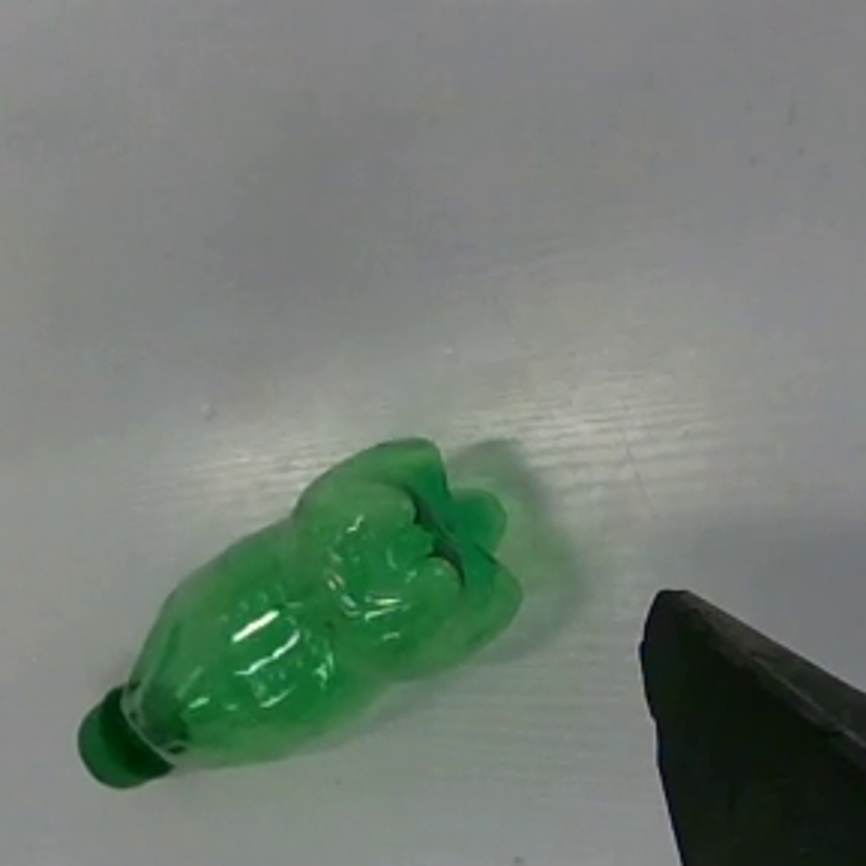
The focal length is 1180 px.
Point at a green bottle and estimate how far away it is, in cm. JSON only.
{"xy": [376, 585], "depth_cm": 29.5}
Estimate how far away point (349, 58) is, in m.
0.349
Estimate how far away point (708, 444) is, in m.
0.307
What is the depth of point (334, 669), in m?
0.311
